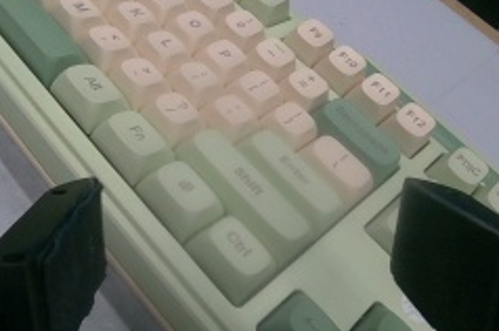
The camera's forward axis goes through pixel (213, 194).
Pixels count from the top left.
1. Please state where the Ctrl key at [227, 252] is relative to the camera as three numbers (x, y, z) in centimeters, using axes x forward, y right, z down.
(12.7, 0.4, 1.6)
